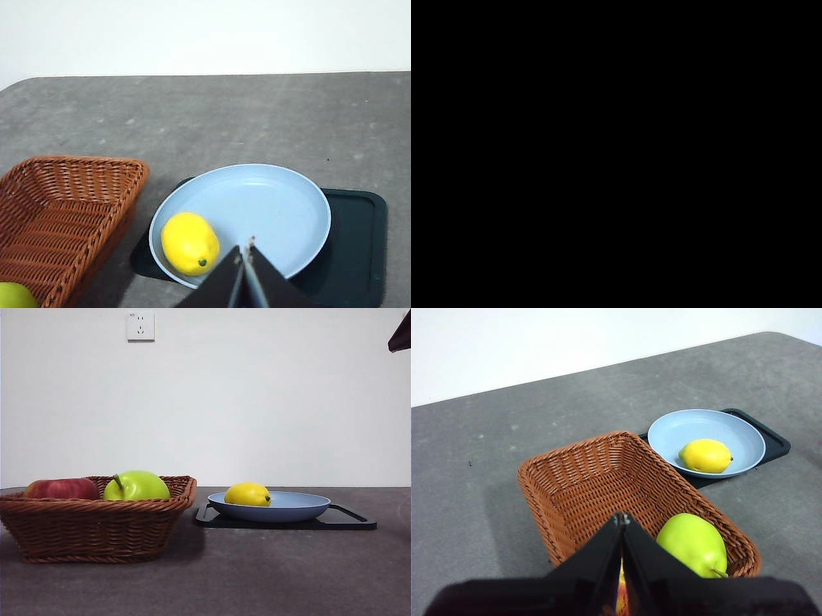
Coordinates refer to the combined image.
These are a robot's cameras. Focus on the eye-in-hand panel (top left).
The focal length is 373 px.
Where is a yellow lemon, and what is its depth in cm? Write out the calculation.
Location: (189, 242)
Opposite edges: (170, 263), (209, 224)
Size in pixels = √((209 - 170)² + (263 - 224)²) = 55 px
Physical size ≈ 5.3 cm
Distance from the camera = focal length × physical size / size in pixels = 373 × 5.3 / 55 = 35.9 cm
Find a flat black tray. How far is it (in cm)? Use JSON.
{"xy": [353, 251], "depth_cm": 38.4}
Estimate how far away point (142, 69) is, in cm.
83.9
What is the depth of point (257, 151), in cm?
55.6
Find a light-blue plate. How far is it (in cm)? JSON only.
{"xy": [278, 201], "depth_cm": 44.3}
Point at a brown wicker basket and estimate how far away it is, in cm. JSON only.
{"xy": [47, 210], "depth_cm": 49.2}
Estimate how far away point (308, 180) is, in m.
0.431
